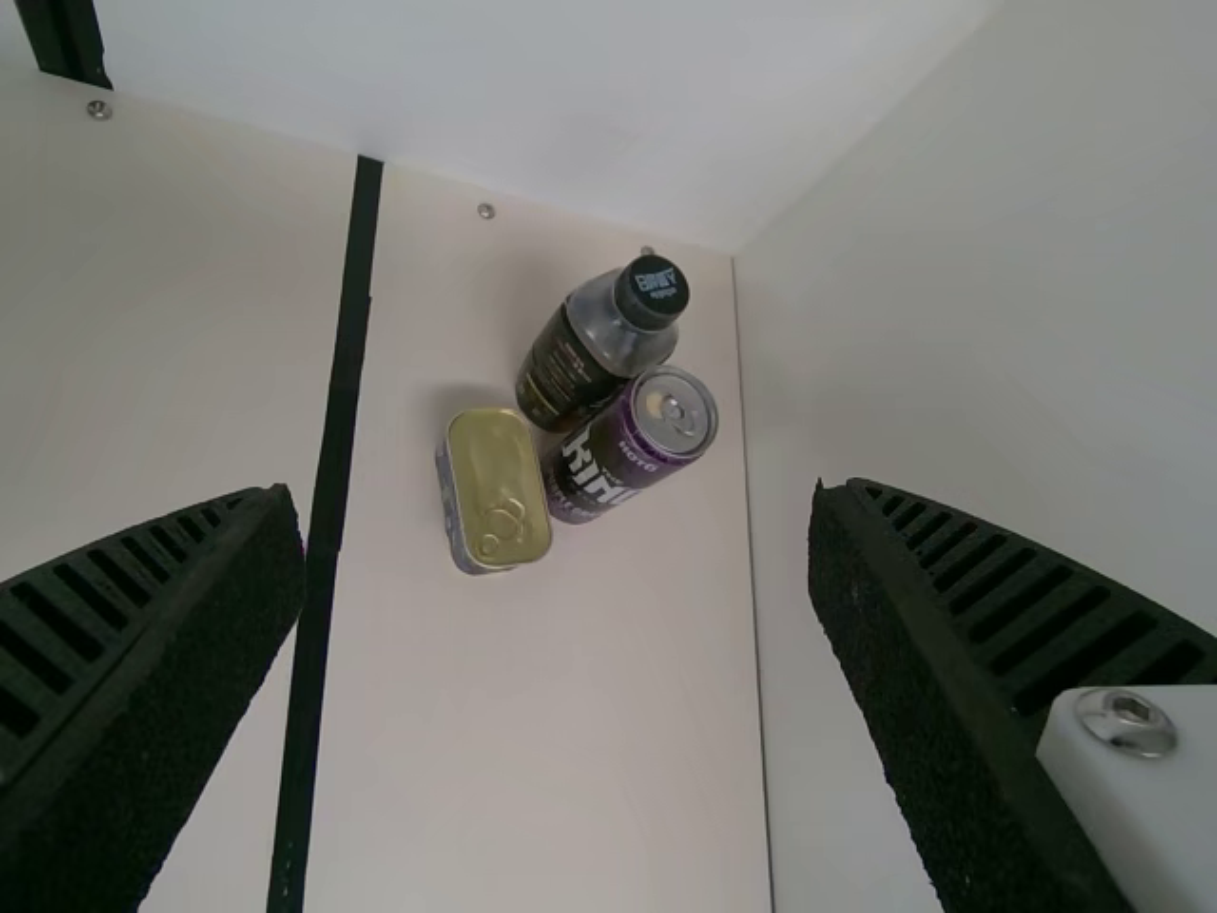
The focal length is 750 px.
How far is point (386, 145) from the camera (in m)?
0.539
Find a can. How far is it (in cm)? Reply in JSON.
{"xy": [660, 423], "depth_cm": 40.3}
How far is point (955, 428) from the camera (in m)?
0.422
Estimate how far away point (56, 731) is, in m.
0.060
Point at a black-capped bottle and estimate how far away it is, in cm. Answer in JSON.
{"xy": [611, 331], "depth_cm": 42.8}
